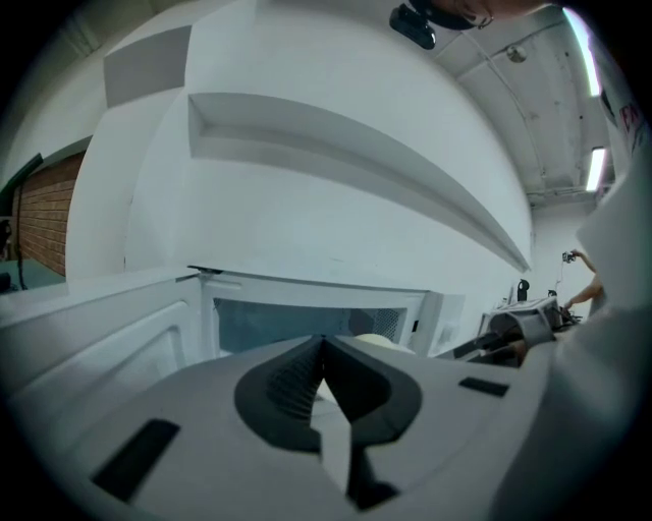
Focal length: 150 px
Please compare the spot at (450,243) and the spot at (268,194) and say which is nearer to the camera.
spot at (268,194)
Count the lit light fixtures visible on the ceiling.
Two lights
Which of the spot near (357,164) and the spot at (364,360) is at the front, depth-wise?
spot at (364,360)
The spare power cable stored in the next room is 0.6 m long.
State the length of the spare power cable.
0.6 m
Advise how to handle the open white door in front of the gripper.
Swing it slowly on its hinge and keep the gripper clear of the edge so that nothing gets pinched or knocked.
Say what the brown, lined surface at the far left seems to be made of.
It seems to be made of wood.
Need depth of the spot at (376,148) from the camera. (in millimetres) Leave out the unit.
485
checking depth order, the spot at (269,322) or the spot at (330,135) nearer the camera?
spot at (269,322)
